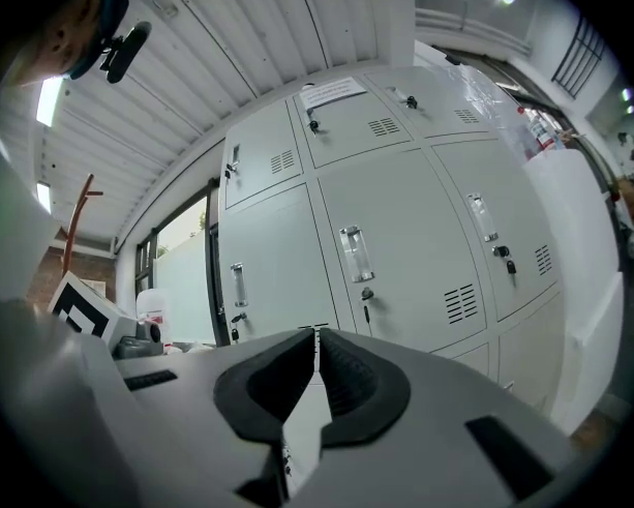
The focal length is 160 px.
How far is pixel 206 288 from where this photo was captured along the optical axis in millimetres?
1355

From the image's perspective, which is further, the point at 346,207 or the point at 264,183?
the point at 264,183

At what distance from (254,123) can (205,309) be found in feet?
5.292

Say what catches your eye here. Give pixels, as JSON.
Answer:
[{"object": "paper notice", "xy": [332, 91]}]

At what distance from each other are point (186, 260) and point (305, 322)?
196.4 centimetres

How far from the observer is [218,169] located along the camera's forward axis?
4.902ft

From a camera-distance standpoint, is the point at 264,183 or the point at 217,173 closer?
the point at 264,183

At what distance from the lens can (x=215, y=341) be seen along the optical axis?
1.173 meters

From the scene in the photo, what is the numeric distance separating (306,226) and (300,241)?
3.7 centimetres

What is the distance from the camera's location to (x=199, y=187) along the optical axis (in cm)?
162.9

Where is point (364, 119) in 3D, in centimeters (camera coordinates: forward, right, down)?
(34.4, 13.2, -37.2)

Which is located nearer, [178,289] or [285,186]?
[285,186]

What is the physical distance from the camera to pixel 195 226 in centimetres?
162.0

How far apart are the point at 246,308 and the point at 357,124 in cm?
55.9

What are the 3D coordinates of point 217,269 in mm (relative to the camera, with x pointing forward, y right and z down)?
(1335, -942, 148)

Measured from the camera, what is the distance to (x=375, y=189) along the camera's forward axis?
30.5 centimetres

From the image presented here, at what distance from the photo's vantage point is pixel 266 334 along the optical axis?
322mm

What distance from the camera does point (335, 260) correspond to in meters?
0.306
